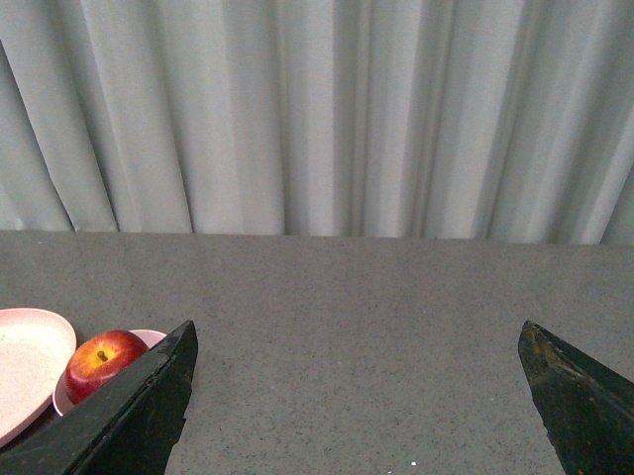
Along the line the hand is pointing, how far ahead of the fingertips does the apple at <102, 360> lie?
17.7 centimeters
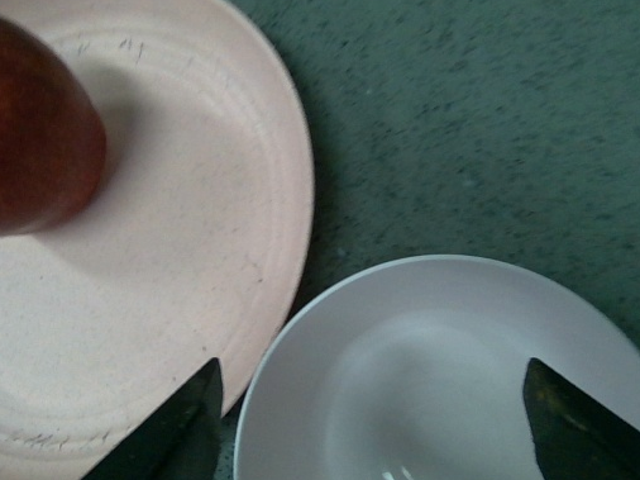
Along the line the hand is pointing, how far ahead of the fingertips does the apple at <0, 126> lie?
8.4 centimeters
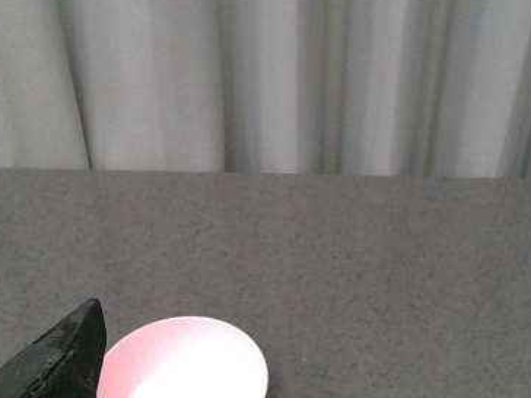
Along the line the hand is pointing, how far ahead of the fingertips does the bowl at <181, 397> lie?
22.1 centimeters
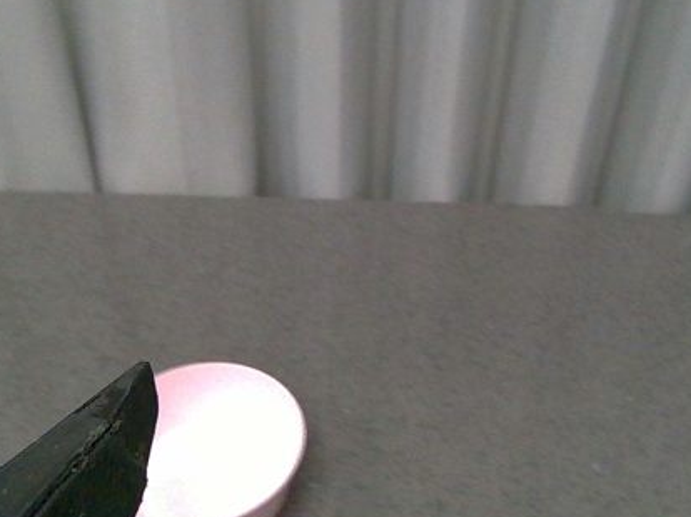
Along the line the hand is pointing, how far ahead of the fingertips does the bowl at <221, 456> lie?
22.1 centimeters
